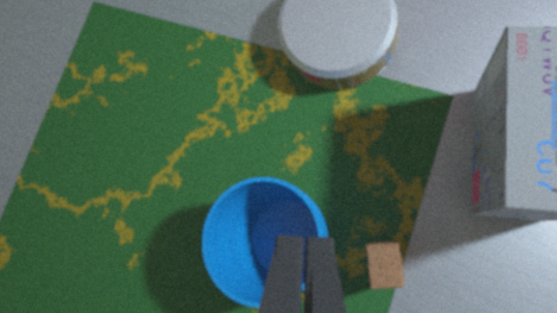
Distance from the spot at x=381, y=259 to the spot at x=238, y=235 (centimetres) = 10.4
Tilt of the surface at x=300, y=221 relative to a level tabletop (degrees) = 0
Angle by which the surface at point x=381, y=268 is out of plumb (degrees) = 90
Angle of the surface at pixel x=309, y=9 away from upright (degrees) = 90
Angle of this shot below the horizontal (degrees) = 73
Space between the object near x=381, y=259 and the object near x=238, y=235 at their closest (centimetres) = 2.3
